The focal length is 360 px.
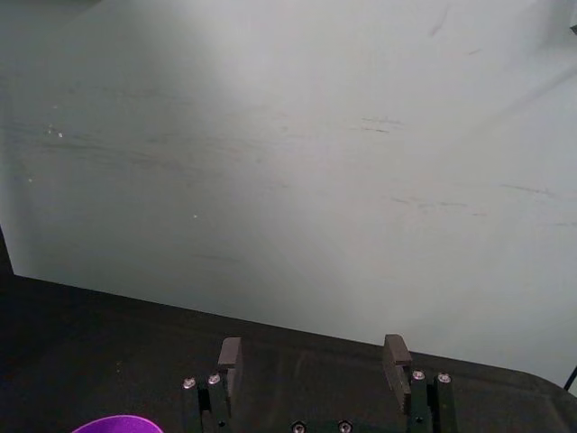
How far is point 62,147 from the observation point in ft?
2.538

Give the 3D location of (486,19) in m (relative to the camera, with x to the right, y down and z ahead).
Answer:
(0.331, -0.329, 0.586)

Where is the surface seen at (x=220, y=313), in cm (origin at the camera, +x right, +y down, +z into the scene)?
(-15.6, 22.3, 82.0)

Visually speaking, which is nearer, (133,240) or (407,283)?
(407,283)

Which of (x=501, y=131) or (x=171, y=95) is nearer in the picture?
(x=501, y=131)

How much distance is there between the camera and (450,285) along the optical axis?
714 mm

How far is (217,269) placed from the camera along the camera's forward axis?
78.9cm

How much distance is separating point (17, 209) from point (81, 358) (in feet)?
2.127

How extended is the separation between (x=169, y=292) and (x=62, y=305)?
0.374 meters

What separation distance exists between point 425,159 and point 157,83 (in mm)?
542

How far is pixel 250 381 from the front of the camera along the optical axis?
369mm

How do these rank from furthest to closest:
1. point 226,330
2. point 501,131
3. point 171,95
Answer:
point 171,95 > point 501,131 > point 226,330

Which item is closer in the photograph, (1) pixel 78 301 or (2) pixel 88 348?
(2) pixel 88 348

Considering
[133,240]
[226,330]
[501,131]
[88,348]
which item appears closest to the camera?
[88,348]

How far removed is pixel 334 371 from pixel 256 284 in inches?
15.98

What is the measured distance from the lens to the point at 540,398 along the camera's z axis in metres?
0.384

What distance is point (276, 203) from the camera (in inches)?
28.68

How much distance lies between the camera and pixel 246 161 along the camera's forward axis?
28.18 inches

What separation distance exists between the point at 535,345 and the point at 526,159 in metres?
0.386

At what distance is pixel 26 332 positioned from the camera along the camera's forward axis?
0.404 m

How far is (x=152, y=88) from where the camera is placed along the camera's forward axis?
70.9cm

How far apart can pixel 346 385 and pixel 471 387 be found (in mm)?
143

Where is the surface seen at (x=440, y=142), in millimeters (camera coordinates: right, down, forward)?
(280, -137, 649)
